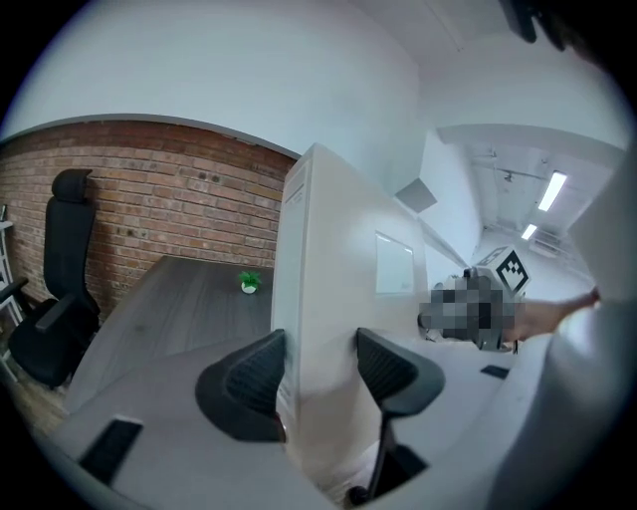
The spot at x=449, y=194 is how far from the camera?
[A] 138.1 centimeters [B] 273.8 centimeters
A
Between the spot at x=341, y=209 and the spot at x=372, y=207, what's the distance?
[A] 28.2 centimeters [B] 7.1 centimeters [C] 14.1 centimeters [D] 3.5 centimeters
D
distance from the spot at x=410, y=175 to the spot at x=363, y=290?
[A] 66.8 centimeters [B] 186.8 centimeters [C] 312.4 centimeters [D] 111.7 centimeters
D
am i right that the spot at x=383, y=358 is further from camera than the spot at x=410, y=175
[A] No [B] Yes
A
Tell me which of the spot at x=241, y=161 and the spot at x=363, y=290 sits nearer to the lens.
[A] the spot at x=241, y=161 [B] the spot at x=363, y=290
B
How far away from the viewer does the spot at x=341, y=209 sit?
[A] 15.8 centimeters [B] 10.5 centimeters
B
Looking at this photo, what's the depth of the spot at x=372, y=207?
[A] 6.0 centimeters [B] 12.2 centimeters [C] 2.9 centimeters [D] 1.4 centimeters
B
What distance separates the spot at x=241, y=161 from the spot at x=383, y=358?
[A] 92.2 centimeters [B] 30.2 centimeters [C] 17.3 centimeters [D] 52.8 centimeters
A
